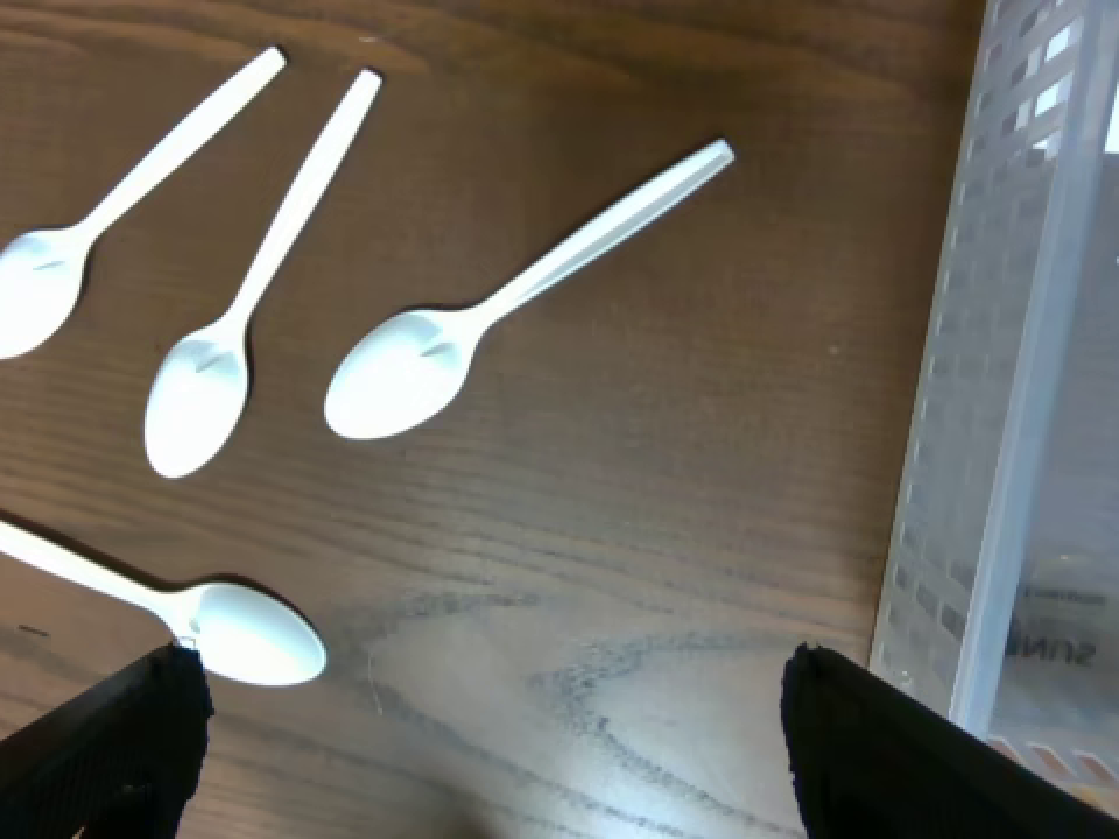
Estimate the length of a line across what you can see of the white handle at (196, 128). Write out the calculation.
Real size ≈ 10.1 cm
Endpoints: (88, 237), (276, 49)
Apparent size = √((276 − 88)² + (237 − 49)²) = 266 px
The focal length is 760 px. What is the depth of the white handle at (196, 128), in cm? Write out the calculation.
Distance from the camera = focal length × real size ÷ apparent size = 760 × 10.1 ÷ 266 = 28.9 cm
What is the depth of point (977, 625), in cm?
18.4
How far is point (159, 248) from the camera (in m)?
0.285
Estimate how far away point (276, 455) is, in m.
0.285
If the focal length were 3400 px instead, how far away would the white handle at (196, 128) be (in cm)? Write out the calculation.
Distance from the camera = focal length × real size ÷ apparent size = 3400 × 10.1 ÷ 266 = 129.1 cm
